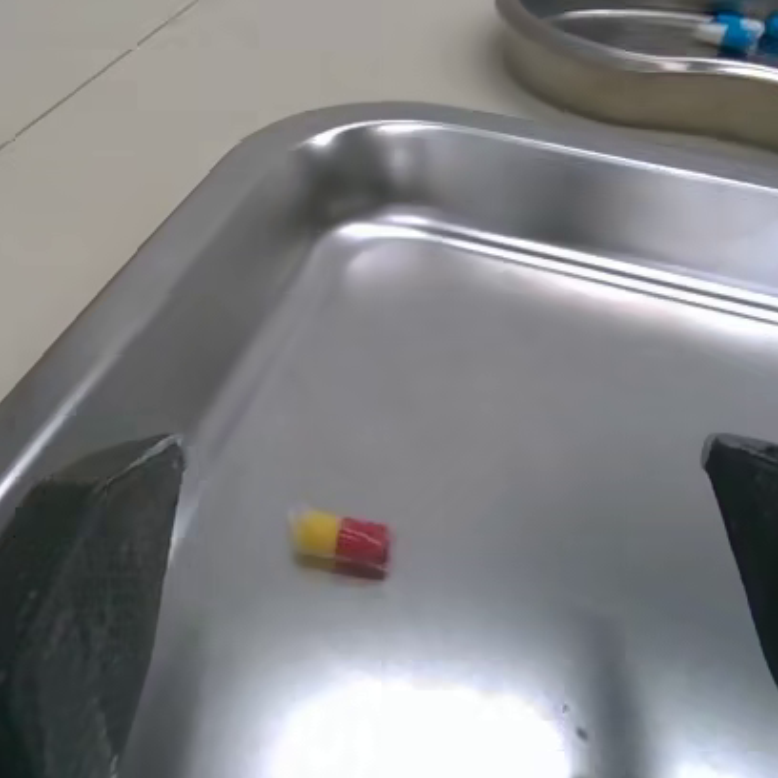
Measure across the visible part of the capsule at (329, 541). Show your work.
True size ≈ 1.7 cm
Edge pixels: (292, 534), (389, 554)
Size in pixels = √((389 − 292)² + (554 − 534)²) = 99 px
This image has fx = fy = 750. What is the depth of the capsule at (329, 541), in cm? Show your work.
Distance from the camera = focal length × true size / size in pixels = 750 × 1.7 / 99 = 12.9 cm
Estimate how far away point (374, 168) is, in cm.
19.1
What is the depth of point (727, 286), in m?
0.184
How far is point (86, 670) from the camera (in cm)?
6.8
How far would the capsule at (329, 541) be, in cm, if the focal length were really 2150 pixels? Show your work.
Distance from the camera = focal length × true size / size in pixels = 2150 × 1.7 / 99 = 36.9 cm
